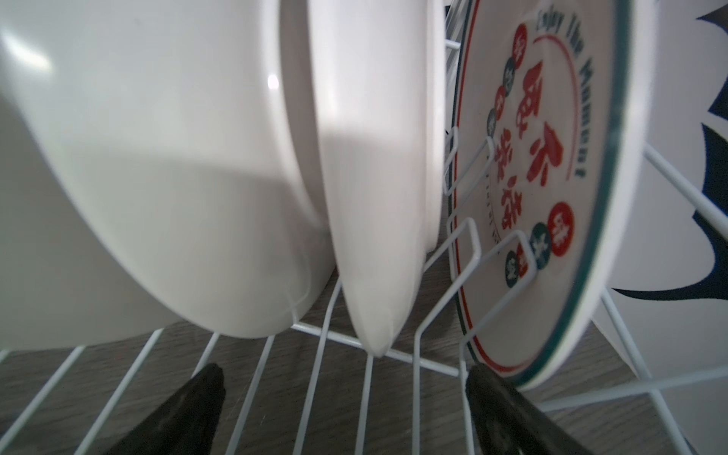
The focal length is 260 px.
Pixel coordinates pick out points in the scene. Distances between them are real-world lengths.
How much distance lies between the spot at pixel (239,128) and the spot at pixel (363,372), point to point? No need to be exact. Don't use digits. thirteen centimetres
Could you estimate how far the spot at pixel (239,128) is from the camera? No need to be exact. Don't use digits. six centimetres
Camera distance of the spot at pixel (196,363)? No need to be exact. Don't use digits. thirteen centimetres
